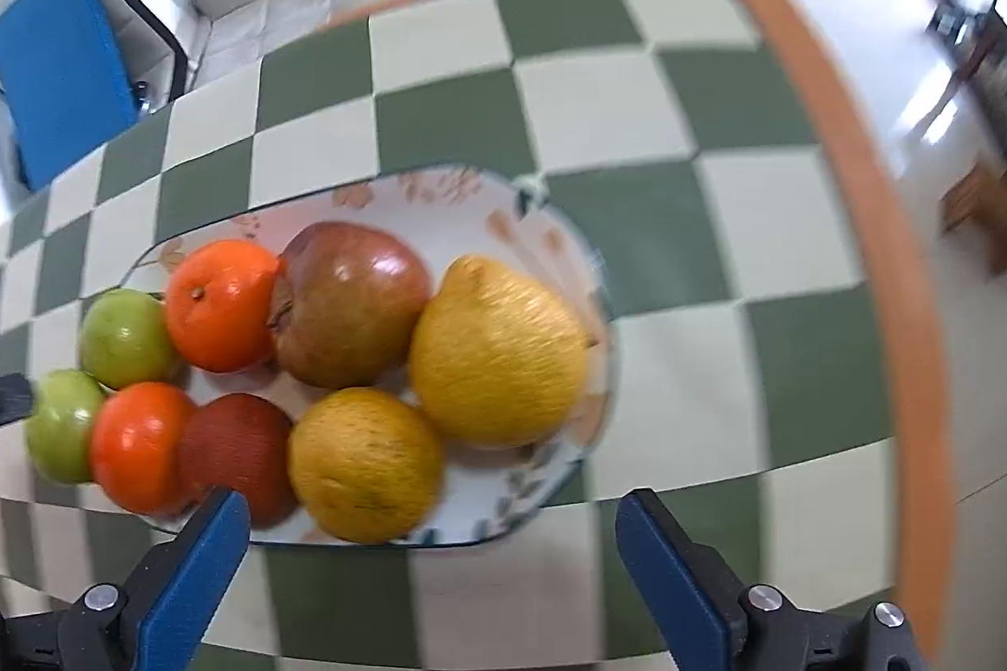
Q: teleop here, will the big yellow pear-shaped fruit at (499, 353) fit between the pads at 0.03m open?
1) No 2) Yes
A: 1) No
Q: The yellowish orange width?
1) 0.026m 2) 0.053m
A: 2) 0.053m
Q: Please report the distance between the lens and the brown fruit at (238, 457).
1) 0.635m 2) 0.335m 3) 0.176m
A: 3) 0.176m
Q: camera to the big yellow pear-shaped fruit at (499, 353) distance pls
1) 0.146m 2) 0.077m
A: 1) 0.146m
